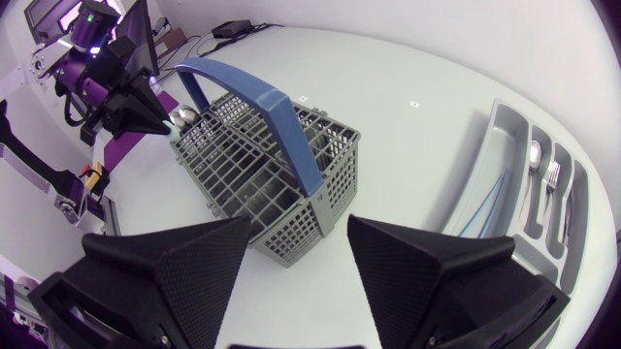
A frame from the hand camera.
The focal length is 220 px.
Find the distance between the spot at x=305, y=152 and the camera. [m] Looking through the camera, the spot at x=305, y=152 is about 0.158 m away.
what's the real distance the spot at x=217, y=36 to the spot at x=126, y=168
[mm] The spot at x=126, y=168 lies at a distance from the spot at x=217, y=36 of about 857 mm.
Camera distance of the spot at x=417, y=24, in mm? Looking through the camera, the spot at x=417, y=24 is about 468 mm away.
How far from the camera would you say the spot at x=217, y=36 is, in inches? The camera is separated from the spot at x=217, y=36 by 38.6 in.
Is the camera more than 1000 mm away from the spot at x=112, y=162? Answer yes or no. No.
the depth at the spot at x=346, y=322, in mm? The depth of the spot at x=346, y=322 is 203 mm.
